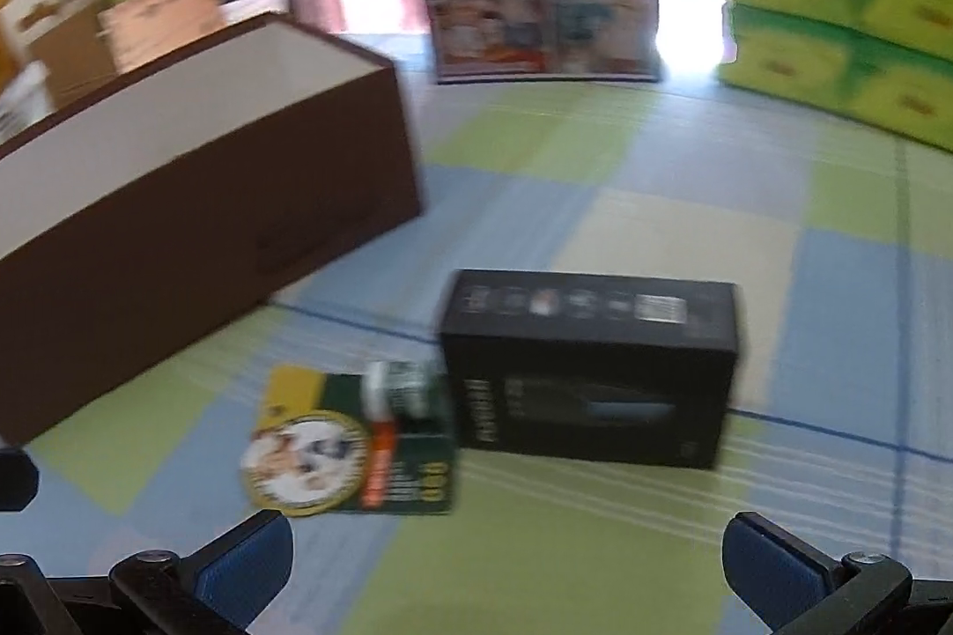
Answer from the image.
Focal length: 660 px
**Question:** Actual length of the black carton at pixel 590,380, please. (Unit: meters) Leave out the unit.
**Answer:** 0.121

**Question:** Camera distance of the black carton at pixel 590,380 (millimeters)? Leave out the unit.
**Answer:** 272

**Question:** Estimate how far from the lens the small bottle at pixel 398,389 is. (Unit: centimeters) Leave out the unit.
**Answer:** 31.7

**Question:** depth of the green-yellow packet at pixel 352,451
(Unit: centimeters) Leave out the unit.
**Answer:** 32.6

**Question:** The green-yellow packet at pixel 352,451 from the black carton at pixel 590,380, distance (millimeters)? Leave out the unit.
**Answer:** 131

